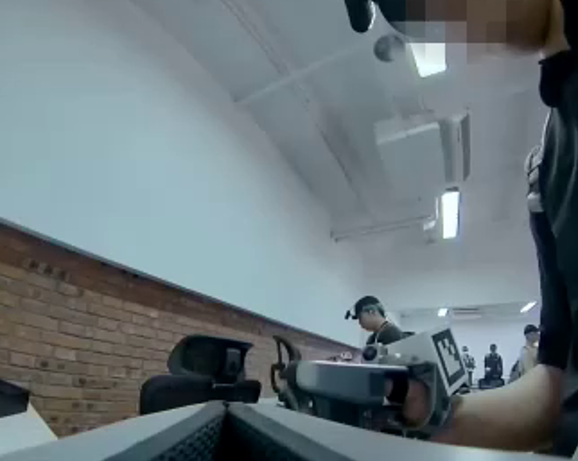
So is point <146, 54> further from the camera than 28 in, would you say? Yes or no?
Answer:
yes
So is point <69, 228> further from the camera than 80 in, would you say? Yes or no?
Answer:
no
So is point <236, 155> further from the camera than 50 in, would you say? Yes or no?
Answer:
yes
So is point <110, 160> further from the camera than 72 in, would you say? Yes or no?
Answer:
no
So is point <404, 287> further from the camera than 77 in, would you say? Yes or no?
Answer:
yes
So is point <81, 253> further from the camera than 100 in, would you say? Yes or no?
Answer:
no
